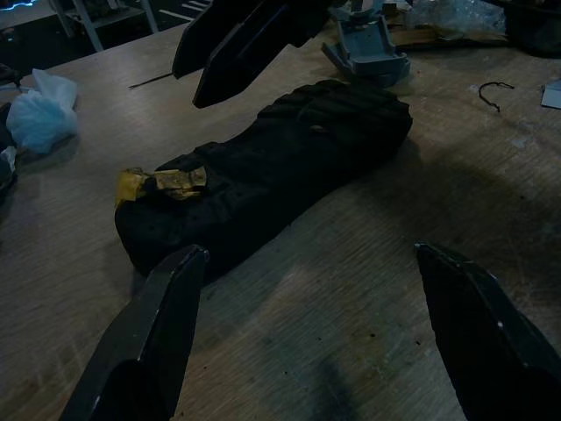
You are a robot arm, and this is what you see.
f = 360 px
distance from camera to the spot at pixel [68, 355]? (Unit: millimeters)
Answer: About 176 millimeters from the camera.
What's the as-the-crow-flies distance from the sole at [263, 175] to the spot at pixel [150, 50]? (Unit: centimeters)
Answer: About 38.8 centimeters apart.
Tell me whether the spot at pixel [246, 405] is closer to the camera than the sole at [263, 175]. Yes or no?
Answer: yes
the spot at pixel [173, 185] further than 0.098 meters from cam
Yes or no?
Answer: yes
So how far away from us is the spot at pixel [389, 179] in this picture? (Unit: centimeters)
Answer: It's roughly 23.5 centimeters from the lens.
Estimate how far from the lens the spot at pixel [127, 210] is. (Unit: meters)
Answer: I'd estimate 0.178 meters.
